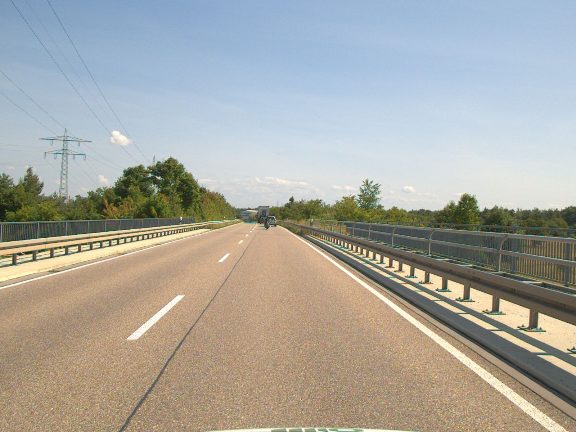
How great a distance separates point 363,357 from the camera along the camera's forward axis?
625 centimetres

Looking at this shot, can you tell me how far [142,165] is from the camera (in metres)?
73.4

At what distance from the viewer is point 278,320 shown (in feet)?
27.3

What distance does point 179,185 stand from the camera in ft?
253

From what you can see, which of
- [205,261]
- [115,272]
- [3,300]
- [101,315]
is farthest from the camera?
[205,261]

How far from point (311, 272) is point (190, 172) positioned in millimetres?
61605

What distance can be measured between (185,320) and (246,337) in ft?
5.10

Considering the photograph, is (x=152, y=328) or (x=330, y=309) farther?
(x=330, y=309)

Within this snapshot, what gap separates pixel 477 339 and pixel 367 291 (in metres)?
4.41

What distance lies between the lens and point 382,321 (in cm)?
832

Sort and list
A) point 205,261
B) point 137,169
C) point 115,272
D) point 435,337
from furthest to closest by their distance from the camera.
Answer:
point 137,169 > point 205,261 > point 115,272 > point 435,337

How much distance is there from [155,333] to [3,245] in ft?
27.7

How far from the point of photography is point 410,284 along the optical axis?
485 inches

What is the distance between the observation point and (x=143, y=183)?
71788 millimetres

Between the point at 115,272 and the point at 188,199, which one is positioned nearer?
the point at 115,272

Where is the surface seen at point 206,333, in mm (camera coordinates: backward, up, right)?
(-7602, -1457, -1071)

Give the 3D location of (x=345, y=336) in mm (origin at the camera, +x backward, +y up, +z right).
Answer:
(-7302, -1436, 714)

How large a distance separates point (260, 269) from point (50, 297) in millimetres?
6698

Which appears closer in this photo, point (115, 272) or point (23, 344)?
point (23, 344)

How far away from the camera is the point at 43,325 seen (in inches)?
308

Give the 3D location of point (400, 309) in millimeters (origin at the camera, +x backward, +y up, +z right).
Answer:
(-9480, -1445, 1830)

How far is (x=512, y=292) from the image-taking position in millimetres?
7708

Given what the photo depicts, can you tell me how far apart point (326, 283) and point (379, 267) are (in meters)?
3.68
